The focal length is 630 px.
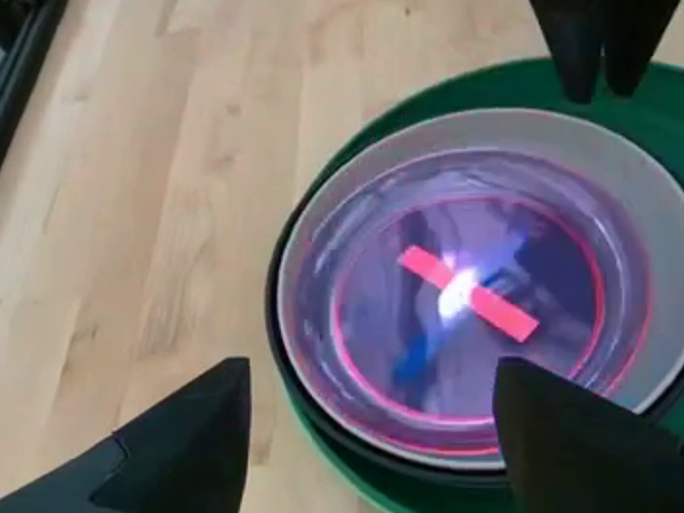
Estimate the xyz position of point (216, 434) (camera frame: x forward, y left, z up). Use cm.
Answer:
(7.9, 1.6, -2.3)

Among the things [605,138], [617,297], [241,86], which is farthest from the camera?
[241,86]

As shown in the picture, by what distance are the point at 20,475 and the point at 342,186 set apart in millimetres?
245

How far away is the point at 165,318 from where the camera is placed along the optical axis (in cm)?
38.2

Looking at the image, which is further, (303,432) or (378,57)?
(378,57)

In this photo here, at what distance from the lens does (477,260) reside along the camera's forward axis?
0.988 ft

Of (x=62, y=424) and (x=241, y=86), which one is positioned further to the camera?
(x=241, y=86)

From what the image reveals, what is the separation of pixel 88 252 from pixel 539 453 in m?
0.40

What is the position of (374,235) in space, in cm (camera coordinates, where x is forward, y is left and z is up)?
(32.1, -1.6, 1.1)

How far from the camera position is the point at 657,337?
24.7 cm

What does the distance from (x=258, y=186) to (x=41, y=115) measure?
0.763 feet

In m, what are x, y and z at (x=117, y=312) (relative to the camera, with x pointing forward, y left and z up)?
(0.392, 0.143, -0.036)

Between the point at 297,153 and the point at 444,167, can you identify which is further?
the point at 297,153

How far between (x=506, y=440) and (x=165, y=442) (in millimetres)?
57

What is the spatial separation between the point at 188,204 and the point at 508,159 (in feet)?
0.72

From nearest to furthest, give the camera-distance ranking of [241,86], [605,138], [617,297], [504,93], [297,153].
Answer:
[617,297] → [605,138] → [504,93] → [297,153] → [241,86]

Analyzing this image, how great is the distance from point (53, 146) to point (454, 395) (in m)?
0.39

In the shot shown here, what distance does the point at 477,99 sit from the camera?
0.36 metres

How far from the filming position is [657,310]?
253 mm

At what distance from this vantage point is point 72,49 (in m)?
0.57

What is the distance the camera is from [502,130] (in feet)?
1.06

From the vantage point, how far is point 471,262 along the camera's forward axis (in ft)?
0.99

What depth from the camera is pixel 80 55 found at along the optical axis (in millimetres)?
559
